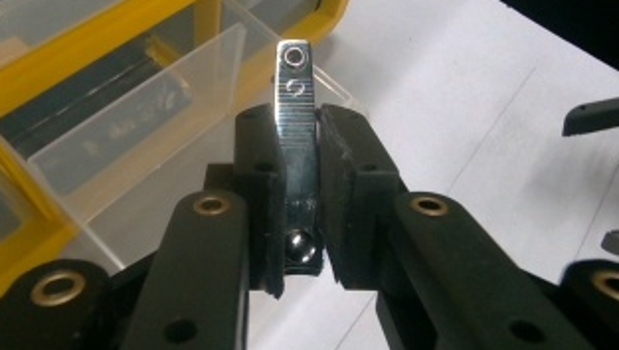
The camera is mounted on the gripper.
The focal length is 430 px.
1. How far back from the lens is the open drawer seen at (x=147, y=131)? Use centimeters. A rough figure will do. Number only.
21
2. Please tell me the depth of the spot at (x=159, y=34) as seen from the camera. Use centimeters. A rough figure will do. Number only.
27
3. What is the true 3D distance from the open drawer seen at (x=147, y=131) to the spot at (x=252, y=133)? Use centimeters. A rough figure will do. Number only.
13
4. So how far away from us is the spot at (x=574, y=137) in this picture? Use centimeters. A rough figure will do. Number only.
37
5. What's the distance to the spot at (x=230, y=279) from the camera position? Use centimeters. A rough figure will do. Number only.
6
